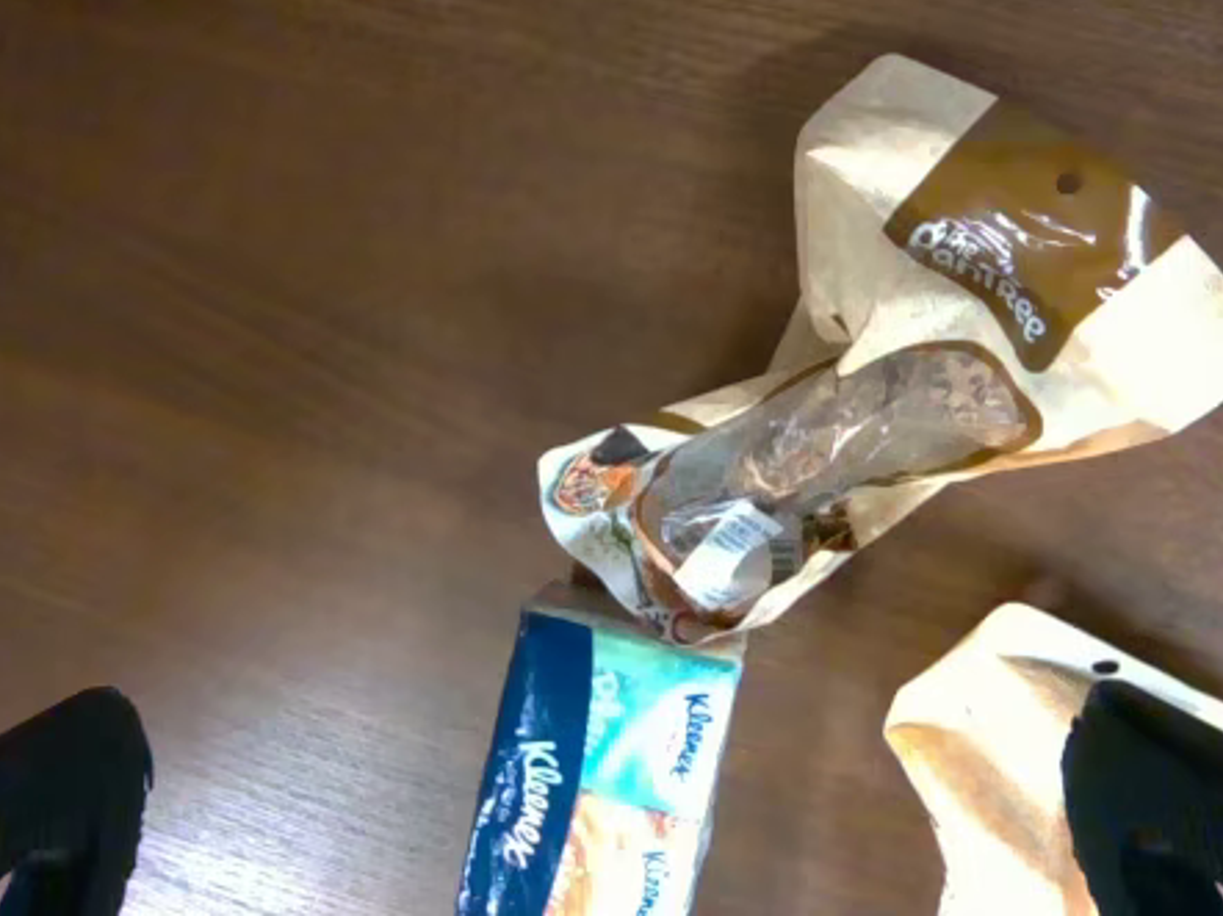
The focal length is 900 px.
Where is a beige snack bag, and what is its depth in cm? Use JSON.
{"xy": [936, 361], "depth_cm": 26.6}
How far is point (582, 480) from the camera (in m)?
0.285
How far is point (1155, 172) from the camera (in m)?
0.303
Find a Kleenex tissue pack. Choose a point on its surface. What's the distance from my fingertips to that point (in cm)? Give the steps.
Where the fingertips would meet: at (623, 738), depth ~ 9.5 cm
Kleenex tissue pack: at (607, 779), depth ~ 28.5 cm
Ahead = object depth - fingertip depth = 28.5 - 9.5 = 19.0 cm
Right of the fingertips ~ -0.7 cm
Down from the fingertips ~ 8.0 cm
Distance = sqrt(ahead**2 + right**2 + down**2) = sqrt(19.0**2 + (-0.7)**2 + 8.0**2) = 20.6 cm
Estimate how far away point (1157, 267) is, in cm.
26.5
